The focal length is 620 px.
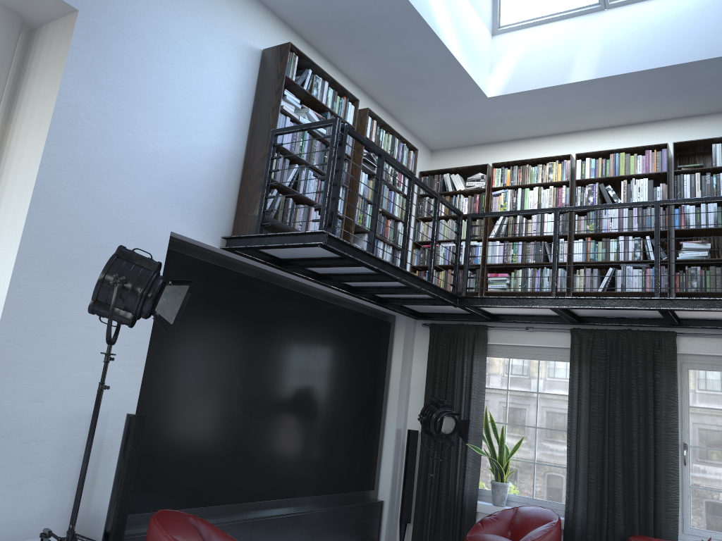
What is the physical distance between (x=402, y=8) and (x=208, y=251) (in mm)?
2470

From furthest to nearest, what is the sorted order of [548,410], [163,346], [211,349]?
[548,410] → [211,349] → [163,346]

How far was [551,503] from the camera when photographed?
602 cm

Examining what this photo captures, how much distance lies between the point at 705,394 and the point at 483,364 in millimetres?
2040

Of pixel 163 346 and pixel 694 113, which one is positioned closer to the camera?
pixel 163 346

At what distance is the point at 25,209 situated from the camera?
3470 millimetres

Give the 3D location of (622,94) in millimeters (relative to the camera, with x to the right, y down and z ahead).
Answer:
(2472, -1430, 5896)

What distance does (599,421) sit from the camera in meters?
5.80

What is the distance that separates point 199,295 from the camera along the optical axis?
462cm

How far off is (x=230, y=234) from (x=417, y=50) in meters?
2.38

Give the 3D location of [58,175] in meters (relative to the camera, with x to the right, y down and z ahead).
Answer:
(-1.74, -0.40, 3.61)

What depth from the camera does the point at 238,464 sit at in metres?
4.89

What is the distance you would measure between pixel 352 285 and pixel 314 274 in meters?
0.55

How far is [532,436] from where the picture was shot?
6.31 meters

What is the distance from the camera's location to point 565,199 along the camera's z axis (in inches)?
250

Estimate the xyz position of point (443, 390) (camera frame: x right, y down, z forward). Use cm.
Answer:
(88, 156, 671)

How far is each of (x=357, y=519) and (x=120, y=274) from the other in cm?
408

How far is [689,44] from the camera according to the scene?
5.32m

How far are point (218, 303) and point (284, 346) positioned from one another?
2.86 ft

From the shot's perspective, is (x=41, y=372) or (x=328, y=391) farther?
(x=328, y=391)

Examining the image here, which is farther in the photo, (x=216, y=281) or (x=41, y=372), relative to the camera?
(x=216, y=281)

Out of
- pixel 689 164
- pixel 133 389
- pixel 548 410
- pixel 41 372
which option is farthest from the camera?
pixel 548 410

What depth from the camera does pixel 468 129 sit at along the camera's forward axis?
700 cm
